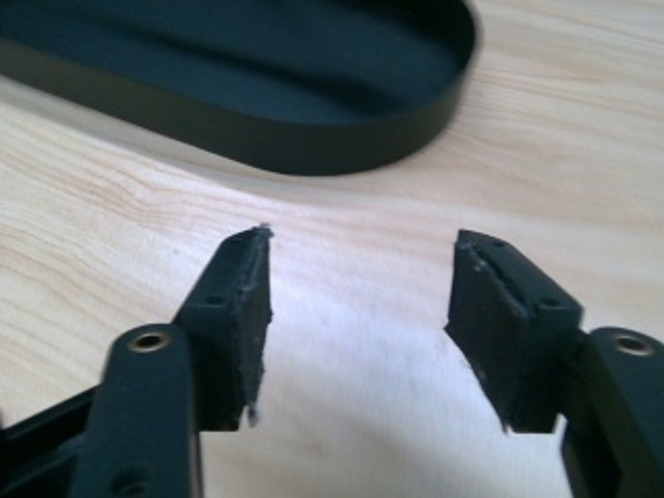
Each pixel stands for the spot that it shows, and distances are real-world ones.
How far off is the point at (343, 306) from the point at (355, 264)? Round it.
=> 2cm
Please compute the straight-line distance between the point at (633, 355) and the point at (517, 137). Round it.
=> 17cm
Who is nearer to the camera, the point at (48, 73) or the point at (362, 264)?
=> The point at (362, 264)
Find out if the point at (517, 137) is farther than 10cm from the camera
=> Yes
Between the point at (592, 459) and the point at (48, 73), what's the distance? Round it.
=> 25cm
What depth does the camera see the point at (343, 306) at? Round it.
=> 16cm
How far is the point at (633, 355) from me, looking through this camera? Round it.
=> 7cm
